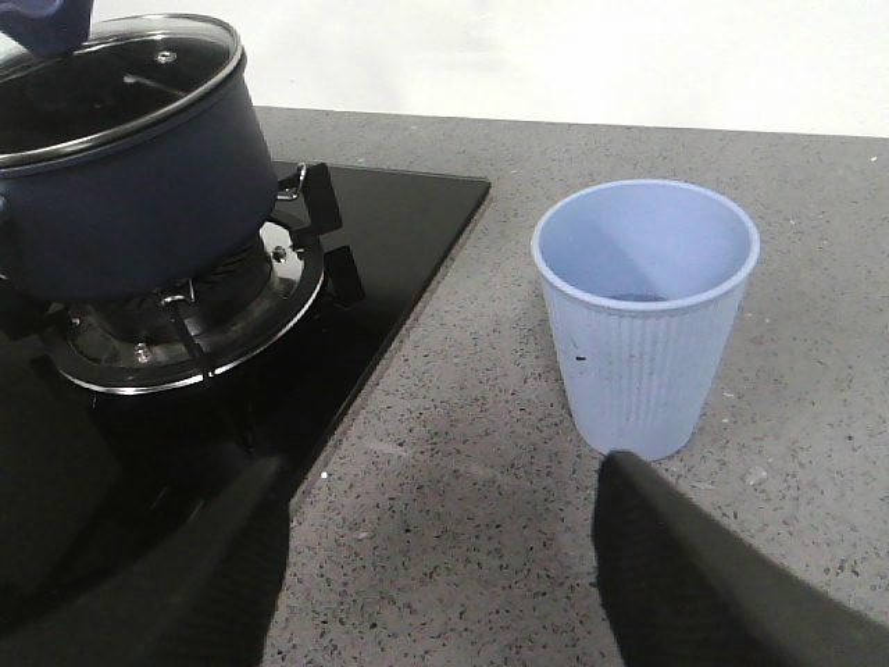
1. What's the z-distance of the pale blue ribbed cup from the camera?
About 30.6 centimetres.
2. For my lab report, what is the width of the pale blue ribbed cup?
The pale blue ribbed cup: about 7.6 centimetres.
